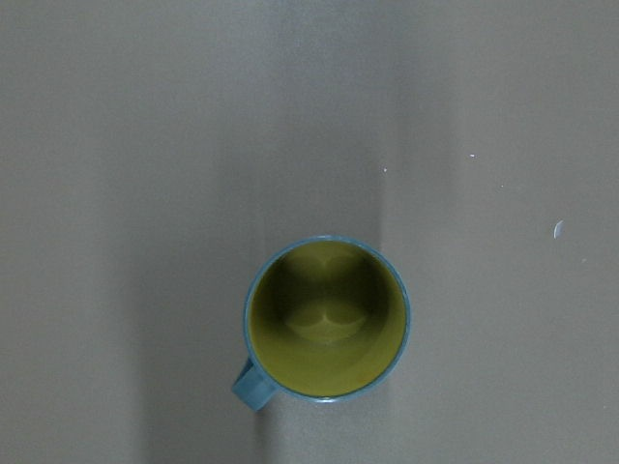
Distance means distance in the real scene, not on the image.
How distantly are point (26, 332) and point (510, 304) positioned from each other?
0.350m

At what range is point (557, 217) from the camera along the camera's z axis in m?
0.317

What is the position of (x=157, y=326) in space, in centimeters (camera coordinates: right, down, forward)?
(-11.0, 6.9, 32.2)

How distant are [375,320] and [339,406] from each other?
71 millimetres

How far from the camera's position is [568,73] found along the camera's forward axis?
1.035 ft

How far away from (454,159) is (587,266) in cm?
12.2

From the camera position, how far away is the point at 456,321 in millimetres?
319

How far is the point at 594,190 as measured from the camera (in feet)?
1.039

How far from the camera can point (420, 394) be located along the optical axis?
1.052ft

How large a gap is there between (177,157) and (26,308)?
156 mm

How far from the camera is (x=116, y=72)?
1.050 ft

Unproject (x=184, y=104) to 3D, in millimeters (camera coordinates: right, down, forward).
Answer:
(-90, -90, 320)

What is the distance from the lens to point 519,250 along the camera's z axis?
0.318 m

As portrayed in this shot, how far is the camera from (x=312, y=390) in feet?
0.791

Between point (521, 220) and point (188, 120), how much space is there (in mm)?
249

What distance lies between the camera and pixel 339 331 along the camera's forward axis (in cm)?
32.0

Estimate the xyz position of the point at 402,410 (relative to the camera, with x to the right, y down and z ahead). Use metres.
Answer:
(0.067, 0.130, 0.321)

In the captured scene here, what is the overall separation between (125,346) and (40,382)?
68 mm
